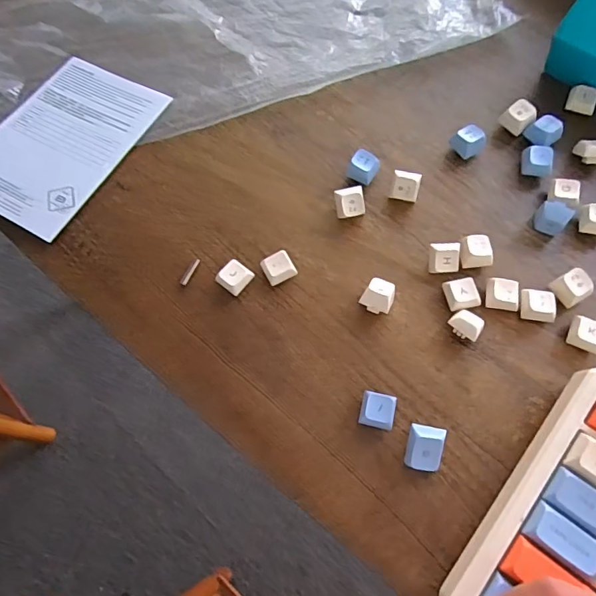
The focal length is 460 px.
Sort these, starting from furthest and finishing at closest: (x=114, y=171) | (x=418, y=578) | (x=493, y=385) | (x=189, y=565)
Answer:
(x=189, y=565) > (x=114, y=171) > (x=493, y=385) > (x=418, y=578)

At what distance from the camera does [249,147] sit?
0.33 meters

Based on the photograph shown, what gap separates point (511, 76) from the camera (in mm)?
347

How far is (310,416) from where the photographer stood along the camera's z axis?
0.26 m

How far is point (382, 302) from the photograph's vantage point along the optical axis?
26.9 centimetres

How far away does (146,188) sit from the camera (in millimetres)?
327

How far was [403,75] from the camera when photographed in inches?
13.72

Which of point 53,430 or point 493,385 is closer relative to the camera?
point 493,385

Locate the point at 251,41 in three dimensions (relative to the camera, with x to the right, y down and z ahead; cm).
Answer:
(-3.7, -20.6, 37.2)

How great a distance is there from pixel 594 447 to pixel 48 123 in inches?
15.87

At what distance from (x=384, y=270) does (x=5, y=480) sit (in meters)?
0.97

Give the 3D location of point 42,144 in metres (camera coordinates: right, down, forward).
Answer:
(-0.186, -0.112, 0.338)

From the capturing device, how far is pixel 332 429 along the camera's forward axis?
0.26 m

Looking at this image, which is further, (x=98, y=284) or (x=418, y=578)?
(x=98, y=284)

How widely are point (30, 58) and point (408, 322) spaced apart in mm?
360

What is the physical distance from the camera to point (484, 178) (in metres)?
0.31

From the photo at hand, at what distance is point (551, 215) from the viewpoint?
283mm

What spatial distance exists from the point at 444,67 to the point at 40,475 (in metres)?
1.04

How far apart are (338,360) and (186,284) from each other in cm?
10.8

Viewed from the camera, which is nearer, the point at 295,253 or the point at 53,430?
the point at 295,253

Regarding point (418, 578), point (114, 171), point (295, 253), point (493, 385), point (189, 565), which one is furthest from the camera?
point (189, 565)

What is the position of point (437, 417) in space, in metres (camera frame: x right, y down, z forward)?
(0.077, 0.066, 0.256)

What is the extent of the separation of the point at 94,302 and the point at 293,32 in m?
0.26
